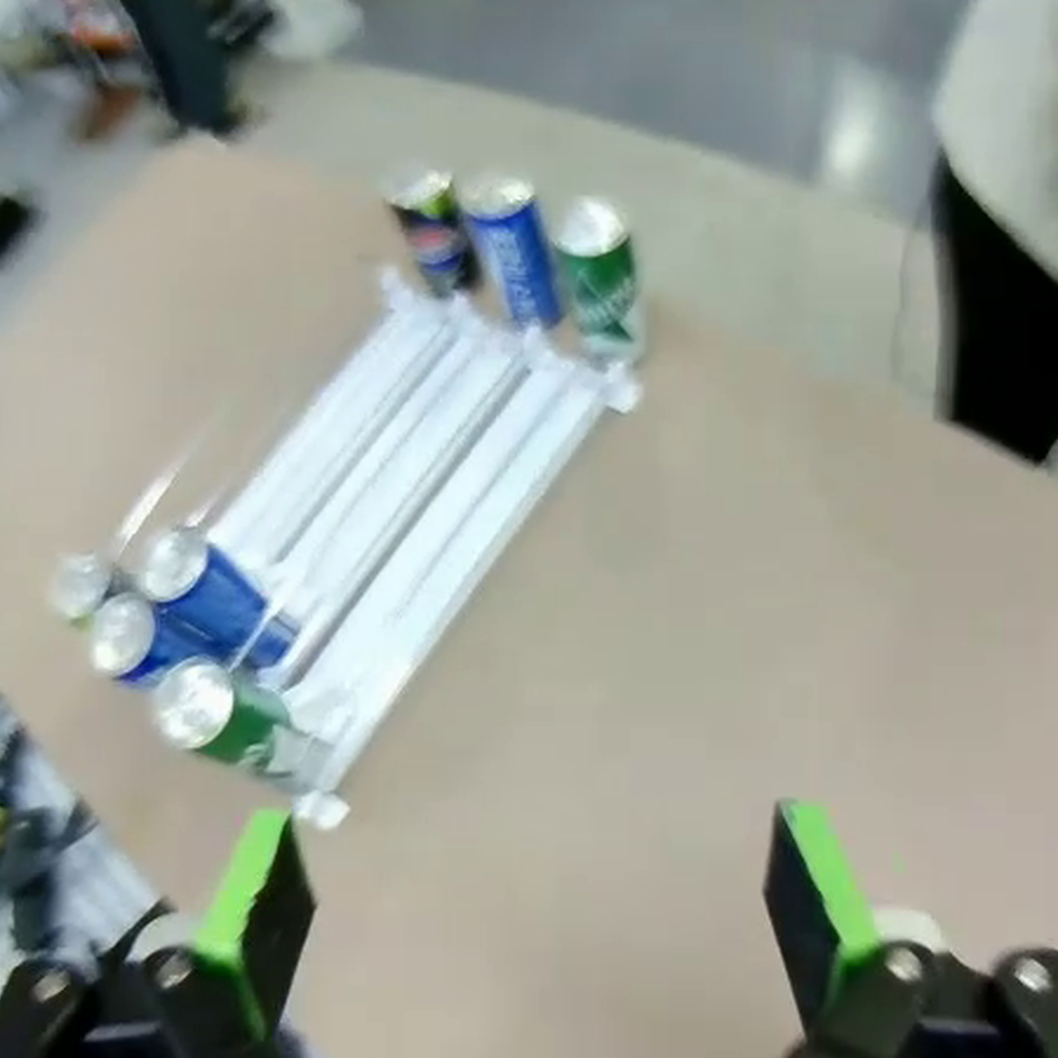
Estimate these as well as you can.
Q: Should a rope on the Pepsi can at (186, 574) be pulled leftwards to centre it in the frame?
A: no
Q: If this image were projected onto a see-through screen, is the Pepsi can at (186, 574) on the right or left for viewers behind the screen?
A: right
Q: Knock the black can at (422, 198) into the green can at (593, 245): which way does the green can at (593, 245) go on camera, right or left?
A: right
Q: If you traced a finger across the picture starting from its left side, would it hit the black can at (422, 198) after the green can at (593, 245)?
A: no
